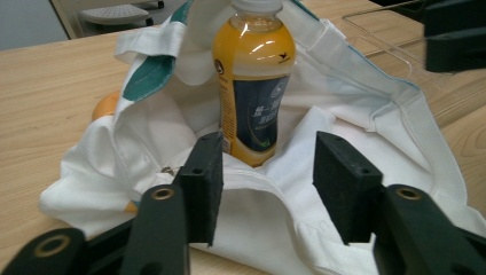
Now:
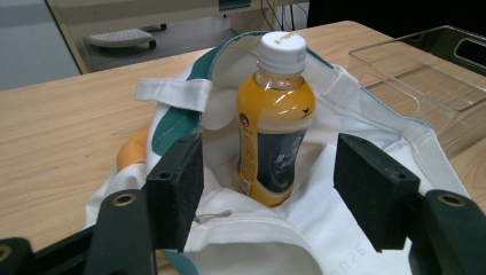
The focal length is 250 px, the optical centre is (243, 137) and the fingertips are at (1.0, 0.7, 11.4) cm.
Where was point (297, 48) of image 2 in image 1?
out of view
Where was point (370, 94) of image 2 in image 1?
[358, 53]
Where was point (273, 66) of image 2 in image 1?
[248, 3]
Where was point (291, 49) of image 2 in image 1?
out of view
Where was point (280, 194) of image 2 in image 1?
[261, 154]
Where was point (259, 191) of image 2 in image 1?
[240, 150]
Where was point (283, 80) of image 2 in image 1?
[260, 21]
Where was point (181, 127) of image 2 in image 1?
[155, 75]
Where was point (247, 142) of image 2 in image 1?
[223, 94]
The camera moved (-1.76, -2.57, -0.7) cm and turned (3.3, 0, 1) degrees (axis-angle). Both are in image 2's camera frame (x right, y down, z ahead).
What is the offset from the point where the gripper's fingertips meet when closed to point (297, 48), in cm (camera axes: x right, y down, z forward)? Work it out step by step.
Same point in image 1: out of view, so can't triangulate
Estimated depth: about 14.8 cm
Right of the camera = (x - centre x) * depth / focal length = (297 - 243) * 14.8 / 250 = 3.2 cm
Down from the camera = (y - centre y) * depth / focal length = (48 - 137) * 14.8 / 250 = -5.3 cm
From the fingertips = (right, down, depth) - fingertips = (3.2, -5.3, 14.8) - (1.0, 0.7, 11.4) = (2.2, -6.0, 3.4) cm
Would closing now pinch that exact spot? no
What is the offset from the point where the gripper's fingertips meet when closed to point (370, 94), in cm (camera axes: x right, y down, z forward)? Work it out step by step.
Same point in image 1: (358, 53)
Lens distortion: small
Corrected for the turn = (358, 53) rotated by (-3.3, 0, -1) degrees = (355, 67)
Disparity in y = 67 - 94 = -27 px
Pixels from centre = 67 - 137 = -70 px
Depth = (focal length * move down - pixels from centre * move ahead) / disparity = (250 * (-2.57) - (-70) * (-0.7)) / (-27) = (-642.5 - 49) / (-27) = -691.5 / (-27) = 25.6 cm
Right of the camera: about 13.2 cm
Down from the camera: about -4.5 cm
From the fingertips = (right, down, depth) - fingertips = (13.2, -4.5, 25.6) - (1.0, 0.7, 11.4) = (12.2, -5.2, 14.2) cm
Would closing now pinch that exact spot? no
